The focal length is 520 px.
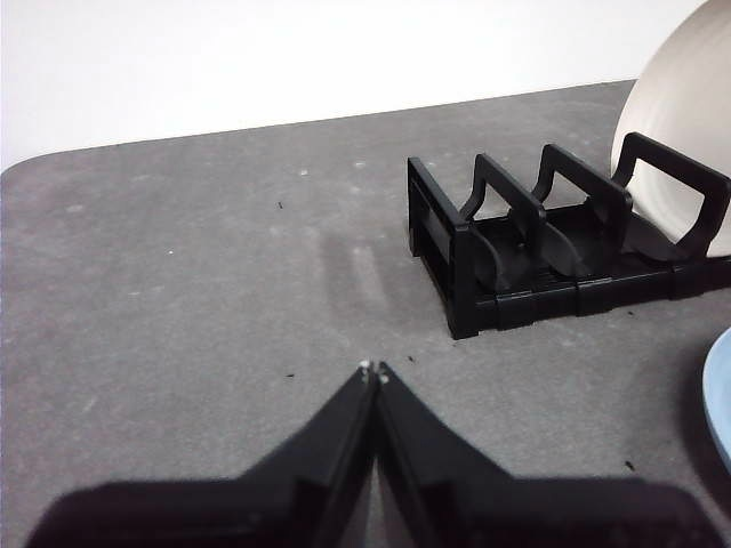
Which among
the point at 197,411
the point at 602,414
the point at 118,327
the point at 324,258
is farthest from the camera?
the point at 324,258

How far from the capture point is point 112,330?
35.5 cm

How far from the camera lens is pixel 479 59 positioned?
0.747m

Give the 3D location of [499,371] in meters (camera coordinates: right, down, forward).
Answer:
(0.072, 0.055, 0.297)

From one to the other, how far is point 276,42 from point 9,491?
608 millimetres

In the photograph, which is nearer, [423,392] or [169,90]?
[423,392]

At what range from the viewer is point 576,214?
40.9 centimetres

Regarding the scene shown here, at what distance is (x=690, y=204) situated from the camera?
1.229 feet

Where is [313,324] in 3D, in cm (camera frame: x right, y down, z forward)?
(-4.0, 3.3, 34.5)

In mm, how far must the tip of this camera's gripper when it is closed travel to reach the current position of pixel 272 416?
164

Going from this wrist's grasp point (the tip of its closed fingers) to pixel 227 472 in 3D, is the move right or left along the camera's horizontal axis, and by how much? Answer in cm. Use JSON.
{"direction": "left", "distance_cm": 7.0}

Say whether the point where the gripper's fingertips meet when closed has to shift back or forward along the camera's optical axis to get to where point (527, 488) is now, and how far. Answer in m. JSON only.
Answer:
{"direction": "back", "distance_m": 0.077}

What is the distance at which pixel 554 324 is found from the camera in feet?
1.077

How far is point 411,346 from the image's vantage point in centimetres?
31.9

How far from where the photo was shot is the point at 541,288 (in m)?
0.327

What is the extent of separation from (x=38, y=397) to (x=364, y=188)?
33.3 centimetres

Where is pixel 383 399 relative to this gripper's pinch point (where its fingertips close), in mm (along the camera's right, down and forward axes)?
(2, -1, -25)

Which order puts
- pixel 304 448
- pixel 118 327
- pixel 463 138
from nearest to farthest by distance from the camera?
1. pixel 304 448
2. pixel 118 327
3. pixel 463 138

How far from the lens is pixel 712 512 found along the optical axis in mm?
218

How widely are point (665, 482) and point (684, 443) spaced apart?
0.027m

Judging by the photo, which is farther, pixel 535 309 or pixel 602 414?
pixel 535 309

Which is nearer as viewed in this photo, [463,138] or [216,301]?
[216,301]

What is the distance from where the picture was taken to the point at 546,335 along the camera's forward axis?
320mm

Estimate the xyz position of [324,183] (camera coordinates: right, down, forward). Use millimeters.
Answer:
(-52, -97, 550)

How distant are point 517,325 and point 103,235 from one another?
0.380 metres

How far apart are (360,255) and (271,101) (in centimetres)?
40.8

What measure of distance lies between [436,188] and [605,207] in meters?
0.105
